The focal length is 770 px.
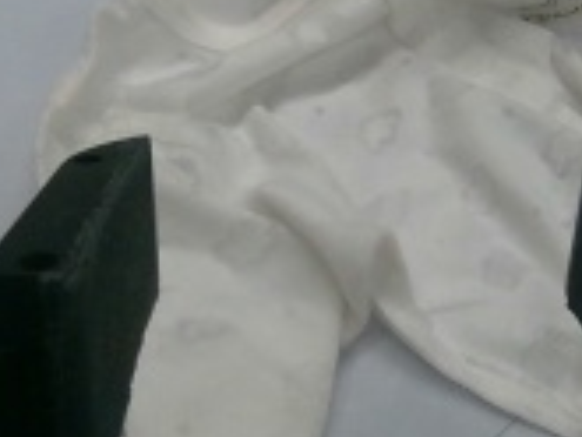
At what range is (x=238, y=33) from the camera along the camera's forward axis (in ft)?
0.910

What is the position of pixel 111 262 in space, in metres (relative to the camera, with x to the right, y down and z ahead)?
(-0.022, 0.005, 0.093)

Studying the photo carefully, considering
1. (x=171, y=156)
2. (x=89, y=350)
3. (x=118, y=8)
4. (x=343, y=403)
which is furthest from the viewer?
(x=118, y=8)

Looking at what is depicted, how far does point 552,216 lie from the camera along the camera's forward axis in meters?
0.232

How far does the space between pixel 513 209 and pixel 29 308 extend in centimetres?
18.4

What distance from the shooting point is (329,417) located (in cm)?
19.5

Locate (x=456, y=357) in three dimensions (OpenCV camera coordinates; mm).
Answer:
(46, 38, 207)

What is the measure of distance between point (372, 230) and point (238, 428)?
2.47 inches

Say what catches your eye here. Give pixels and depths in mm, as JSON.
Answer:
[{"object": "garment", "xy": [417, 177], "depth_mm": 242}]

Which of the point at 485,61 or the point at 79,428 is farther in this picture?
the point at 485,61

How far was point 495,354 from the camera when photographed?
0.208 metres

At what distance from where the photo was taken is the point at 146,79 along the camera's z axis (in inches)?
10.22

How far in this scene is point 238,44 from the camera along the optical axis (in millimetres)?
274

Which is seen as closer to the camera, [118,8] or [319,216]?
[319,216]

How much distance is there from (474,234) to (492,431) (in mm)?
61

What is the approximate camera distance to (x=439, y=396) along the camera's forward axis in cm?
20.1

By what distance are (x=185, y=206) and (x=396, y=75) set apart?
9.1 centimetres

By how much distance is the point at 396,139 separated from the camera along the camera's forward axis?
0.823 feet
